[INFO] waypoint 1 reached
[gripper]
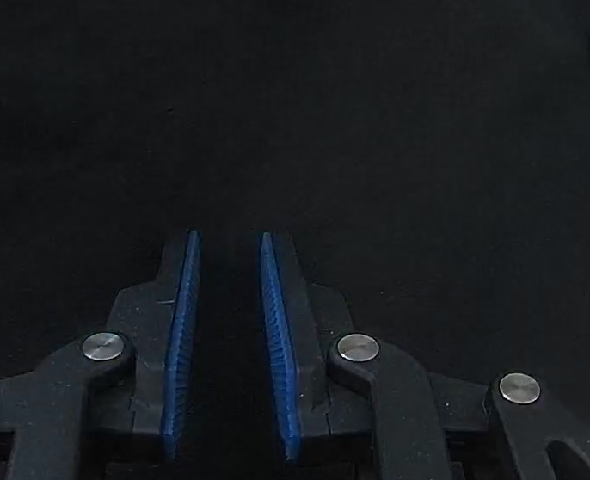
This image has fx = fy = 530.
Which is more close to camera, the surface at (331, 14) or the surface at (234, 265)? the surface at (234, 265)
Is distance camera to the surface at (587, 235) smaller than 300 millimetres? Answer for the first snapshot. yes
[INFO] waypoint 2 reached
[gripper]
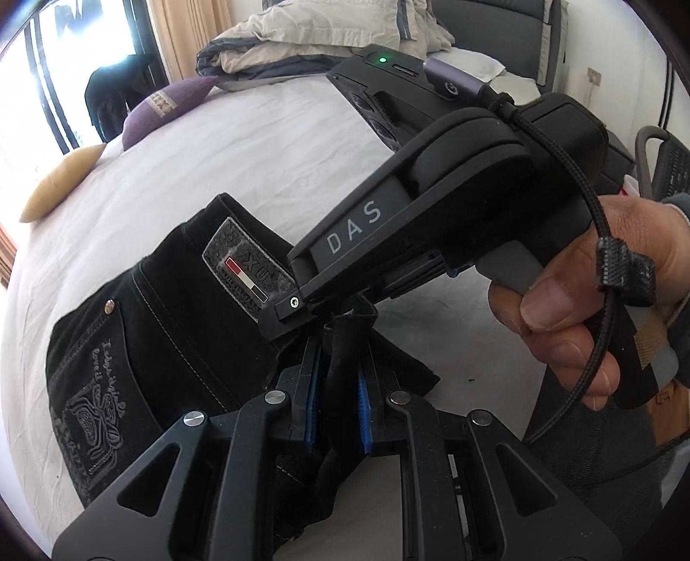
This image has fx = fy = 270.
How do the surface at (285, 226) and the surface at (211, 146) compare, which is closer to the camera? the surface at (285, 226)
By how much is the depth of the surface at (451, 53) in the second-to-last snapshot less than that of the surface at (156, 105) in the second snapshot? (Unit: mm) 465 millimetres
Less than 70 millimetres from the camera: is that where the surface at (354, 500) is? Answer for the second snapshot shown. no
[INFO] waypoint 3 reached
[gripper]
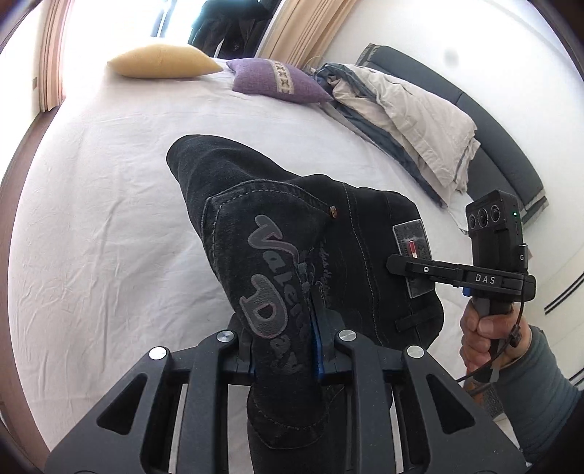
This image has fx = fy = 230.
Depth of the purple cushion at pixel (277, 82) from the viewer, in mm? ~722 millimetres
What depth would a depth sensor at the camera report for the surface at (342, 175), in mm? ~539 millimetres
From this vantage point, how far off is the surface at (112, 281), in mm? ~180 millimetres
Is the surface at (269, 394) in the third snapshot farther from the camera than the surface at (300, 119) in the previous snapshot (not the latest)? no
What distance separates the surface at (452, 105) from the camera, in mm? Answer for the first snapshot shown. ~168 millimetres
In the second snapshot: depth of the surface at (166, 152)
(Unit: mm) ~429 millimetres
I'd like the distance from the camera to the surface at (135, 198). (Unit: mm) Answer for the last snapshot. ~248 millimetres
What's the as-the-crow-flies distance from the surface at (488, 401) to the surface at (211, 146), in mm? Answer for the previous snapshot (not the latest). ~510 millimetres
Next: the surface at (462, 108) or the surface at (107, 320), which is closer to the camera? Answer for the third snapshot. the surface at (107, 320)
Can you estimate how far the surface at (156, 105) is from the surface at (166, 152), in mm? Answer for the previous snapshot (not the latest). ~512 millimetres
